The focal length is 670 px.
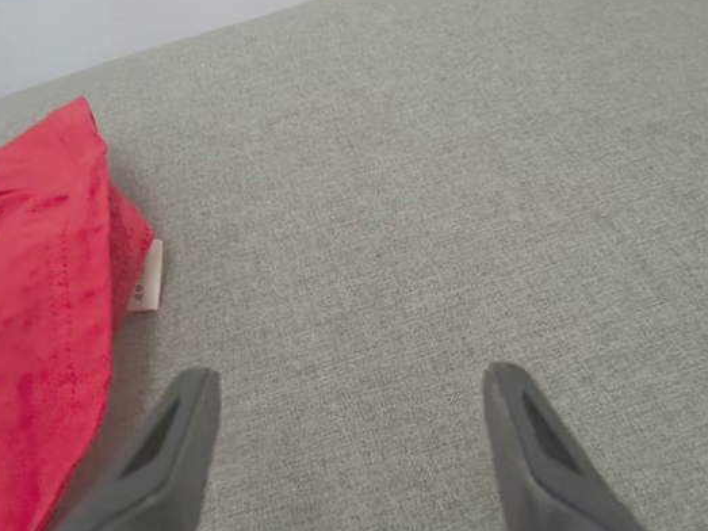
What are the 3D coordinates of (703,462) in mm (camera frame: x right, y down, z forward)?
(90, 50, 162)

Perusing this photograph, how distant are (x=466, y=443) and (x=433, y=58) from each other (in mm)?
203

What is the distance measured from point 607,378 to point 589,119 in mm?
123

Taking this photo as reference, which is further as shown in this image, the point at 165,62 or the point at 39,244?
the point at 165,62

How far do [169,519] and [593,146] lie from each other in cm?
21.8

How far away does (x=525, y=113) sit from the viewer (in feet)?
0.905

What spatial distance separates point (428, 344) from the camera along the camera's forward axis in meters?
0.200

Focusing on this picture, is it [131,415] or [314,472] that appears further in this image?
[131,415]

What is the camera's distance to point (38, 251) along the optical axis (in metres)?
0.212

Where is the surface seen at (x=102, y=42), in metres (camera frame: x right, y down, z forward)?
(-0.200, -0.175, 0.567)

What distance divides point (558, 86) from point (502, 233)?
9.3 cm

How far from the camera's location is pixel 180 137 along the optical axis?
31.0 centimetres

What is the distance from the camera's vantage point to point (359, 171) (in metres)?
0.265

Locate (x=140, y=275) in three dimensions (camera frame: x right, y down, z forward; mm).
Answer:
(-75, 4, 238)

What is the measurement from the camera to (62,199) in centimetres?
23.4

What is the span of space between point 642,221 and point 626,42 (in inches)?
4.73

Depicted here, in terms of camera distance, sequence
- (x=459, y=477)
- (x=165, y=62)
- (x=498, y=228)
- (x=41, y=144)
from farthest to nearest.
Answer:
1. (x=165, y=62)
2. (x=41, y=144)
3. (x=498, y=228)
4. (x=459, y=477)

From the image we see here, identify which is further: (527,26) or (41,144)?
(527,26)

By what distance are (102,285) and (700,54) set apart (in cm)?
25.6

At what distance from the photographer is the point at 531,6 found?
0.348 metres

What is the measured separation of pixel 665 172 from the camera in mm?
237

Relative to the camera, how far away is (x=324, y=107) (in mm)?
306

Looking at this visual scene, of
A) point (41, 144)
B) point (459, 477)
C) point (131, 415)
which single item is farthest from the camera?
point (41, 144)
